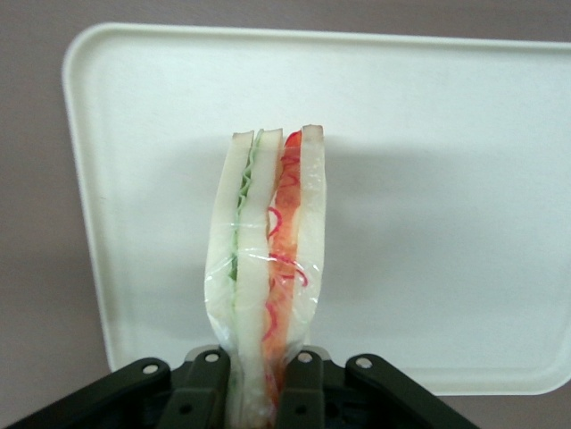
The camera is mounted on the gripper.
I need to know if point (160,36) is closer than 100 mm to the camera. no
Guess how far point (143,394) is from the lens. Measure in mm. ~103 mm
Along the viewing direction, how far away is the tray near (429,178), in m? ~0.236 m
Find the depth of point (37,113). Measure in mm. ~216 mm
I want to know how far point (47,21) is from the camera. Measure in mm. ~201 mm
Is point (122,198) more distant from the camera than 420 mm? no
